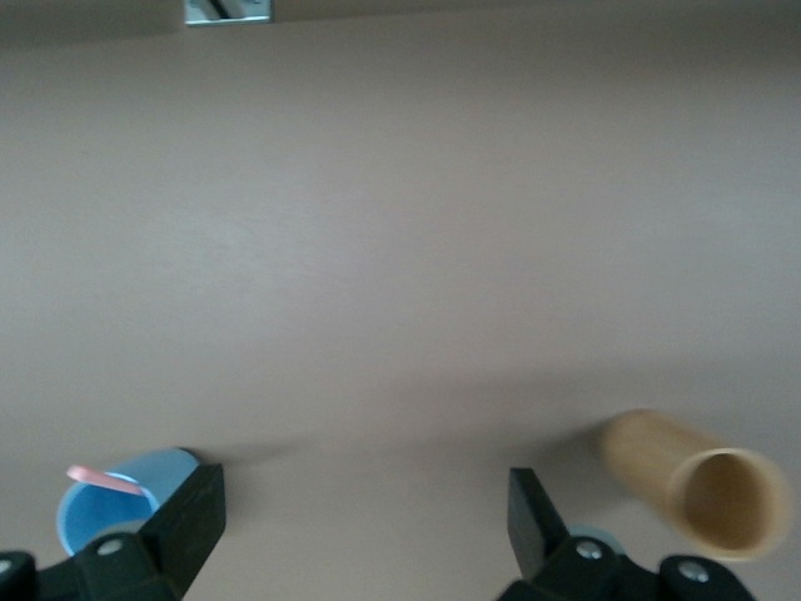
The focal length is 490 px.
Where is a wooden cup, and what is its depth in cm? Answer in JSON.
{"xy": [724, 495], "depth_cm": 39.6}
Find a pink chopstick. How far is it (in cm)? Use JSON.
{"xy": [84, 475], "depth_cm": 35.9}
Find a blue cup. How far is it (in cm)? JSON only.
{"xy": [93, 510], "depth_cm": 40.4}
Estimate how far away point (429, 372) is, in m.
0.471
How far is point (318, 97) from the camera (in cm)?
47.1
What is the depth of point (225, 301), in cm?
47.4
